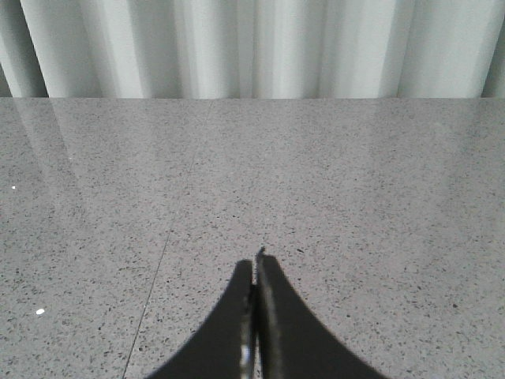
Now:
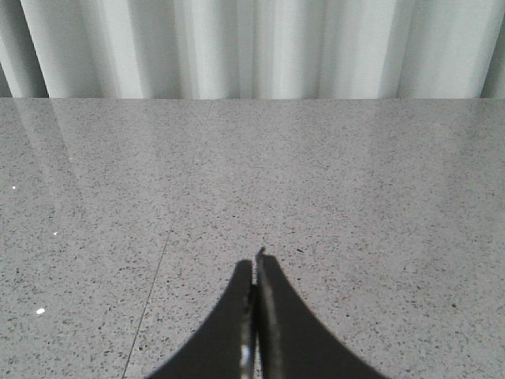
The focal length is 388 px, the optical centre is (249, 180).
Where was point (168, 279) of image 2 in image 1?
[168, 280]
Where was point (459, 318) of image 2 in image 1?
[460, 318]
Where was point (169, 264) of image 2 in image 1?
[169, 264]
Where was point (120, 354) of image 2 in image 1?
[120, 354]
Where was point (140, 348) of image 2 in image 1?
[140, 349]
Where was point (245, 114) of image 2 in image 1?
[245, 114]
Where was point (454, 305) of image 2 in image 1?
[455, 305]
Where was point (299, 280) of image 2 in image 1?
[299, 280]
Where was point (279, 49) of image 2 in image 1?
[279, 48]
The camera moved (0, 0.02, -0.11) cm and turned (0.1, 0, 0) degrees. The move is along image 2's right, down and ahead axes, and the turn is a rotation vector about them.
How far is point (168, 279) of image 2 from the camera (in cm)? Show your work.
In image 1: (168, 280)
Lens distortion: small
Corrected for the turn = (168, 280) rotated by (-0.1, 0, 0) degrees = (168, 281)
Shift in y = 281 − 279 = 2 px, too small to triangulate
Estimated depth ≈ 32.6 cm
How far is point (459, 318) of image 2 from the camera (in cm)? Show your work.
In image 1: (460, 318)
Lens distortion: small
Corrected for the turn = (460, 318) rotated by (-0.1, 0, 0) degrees = (460, 319)
Shift in x = 460 − 459 = 1 px, too small to triangulate
Estimated depth ≈ 29.3 cm
